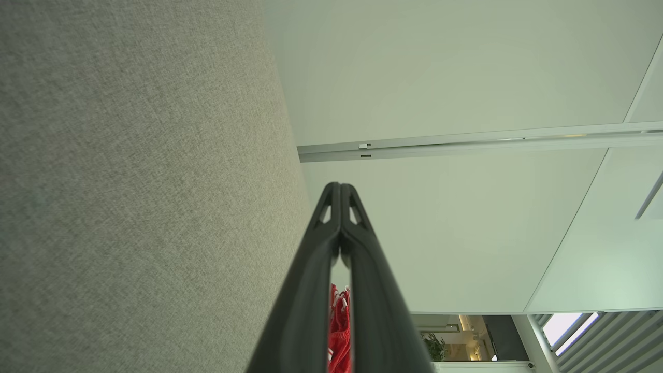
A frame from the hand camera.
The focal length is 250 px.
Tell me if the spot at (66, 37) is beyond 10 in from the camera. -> No
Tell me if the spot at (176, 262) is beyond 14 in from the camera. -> No
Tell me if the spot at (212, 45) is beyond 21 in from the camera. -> No
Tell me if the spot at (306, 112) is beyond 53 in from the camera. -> No
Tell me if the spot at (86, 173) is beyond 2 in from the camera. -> Yes
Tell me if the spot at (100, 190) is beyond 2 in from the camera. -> Yes
